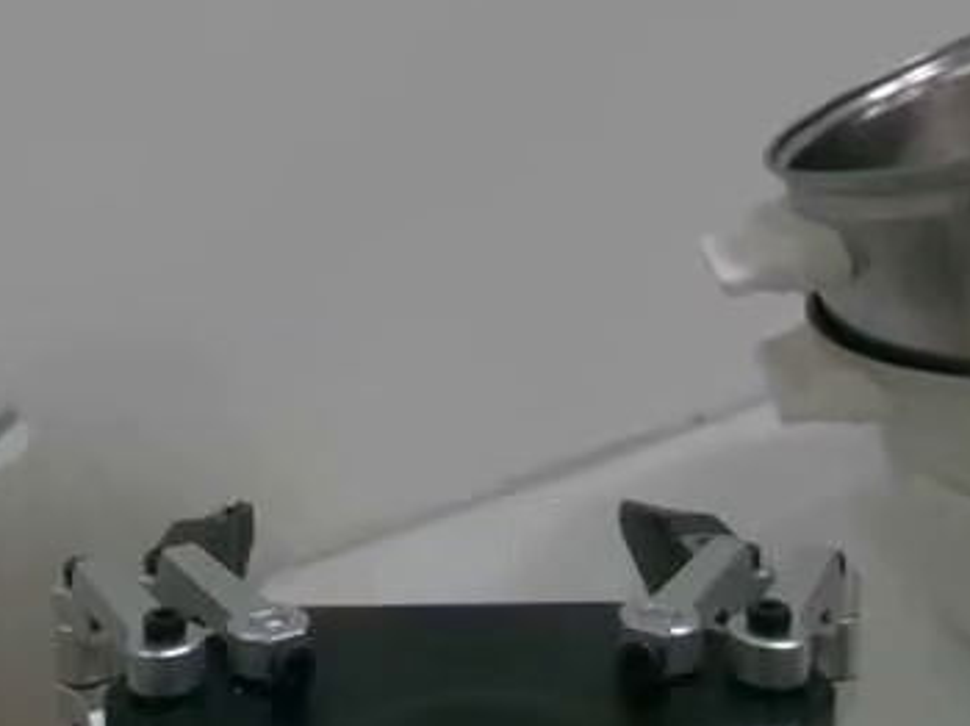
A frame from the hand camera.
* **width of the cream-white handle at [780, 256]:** 56 mm.
